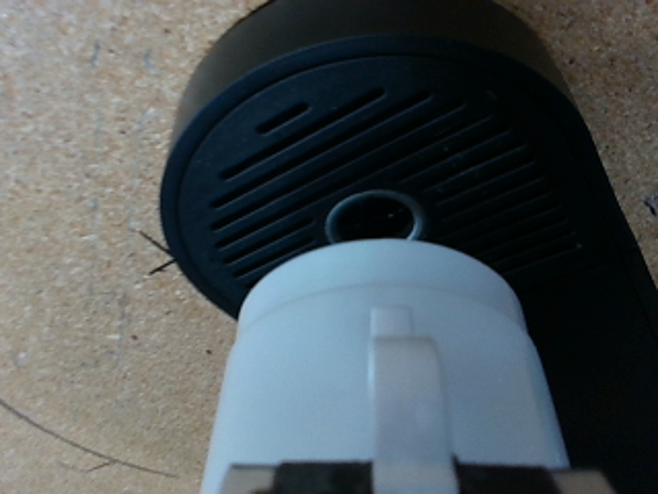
range to the point at (227, 99) (cm)	14
range to the point at (200, 344) (cm)	27
range to the point at (253, 31) (cm)	15
